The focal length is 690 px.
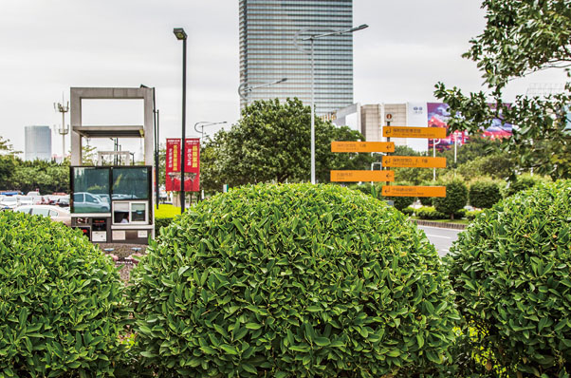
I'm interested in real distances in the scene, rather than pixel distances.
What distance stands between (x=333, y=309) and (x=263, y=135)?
4085 centimetres

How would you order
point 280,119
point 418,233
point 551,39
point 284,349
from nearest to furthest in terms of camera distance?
point 284,349 < point 418,233 < point 551,39 < point 280,119

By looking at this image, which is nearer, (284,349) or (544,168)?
(284,349)

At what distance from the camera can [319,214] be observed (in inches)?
140

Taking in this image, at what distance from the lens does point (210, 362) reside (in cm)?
327

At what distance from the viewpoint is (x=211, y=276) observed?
331cm

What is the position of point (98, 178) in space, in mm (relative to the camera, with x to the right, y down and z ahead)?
(-4786, -279, 17379)

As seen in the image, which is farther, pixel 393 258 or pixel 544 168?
pixel 544 168

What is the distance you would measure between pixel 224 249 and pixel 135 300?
619mm

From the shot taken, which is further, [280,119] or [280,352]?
[280,119]

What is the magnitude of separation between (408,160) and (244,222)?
17.7 metres

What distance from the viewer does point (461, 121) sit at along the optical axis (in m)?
6.95

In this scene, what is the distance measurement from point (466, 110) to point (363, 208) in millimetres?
3671

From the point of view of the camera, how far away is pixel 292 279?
3.29 metres

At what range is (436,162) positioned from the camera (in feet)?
66.4

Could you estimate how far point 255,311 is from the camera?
320cm

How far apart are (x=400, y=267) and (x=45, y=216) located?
6.76ft

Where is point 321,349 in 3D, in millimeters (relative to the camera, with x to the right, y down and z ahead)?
(165, 751, 3213)

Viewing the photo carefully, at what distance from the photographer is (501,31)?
6856mm

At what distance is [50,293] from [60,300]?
60 millimetres

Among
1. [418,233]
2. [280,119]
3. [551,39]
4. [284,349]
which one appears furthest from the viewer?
[280,119]

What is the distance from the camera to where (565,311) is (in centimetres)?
356

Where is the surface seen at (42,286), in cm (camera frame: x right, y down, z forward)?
(-117, 47, 324)
